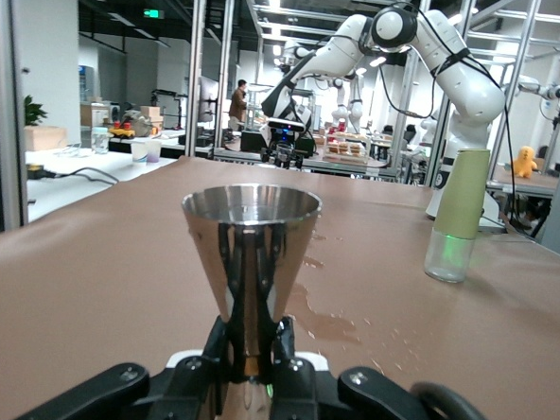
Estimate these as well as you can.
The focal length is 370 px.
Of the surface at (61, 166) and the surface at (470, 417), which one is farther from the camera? The surface at (61, 166).
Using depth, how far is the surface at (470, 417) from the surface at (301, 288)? About 0.483 m.
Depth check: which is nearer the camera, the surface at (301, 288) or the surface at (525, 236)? The surface at (301, 288).
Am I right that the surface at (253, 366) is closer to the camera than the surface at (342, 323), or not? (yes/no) Yes.
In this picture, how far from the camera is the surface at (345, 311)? About 0.508 m.
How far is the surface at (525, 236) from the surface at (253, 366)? About 1.155 m.
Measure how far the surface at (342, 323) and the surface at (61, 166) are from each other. About 1.187 m.
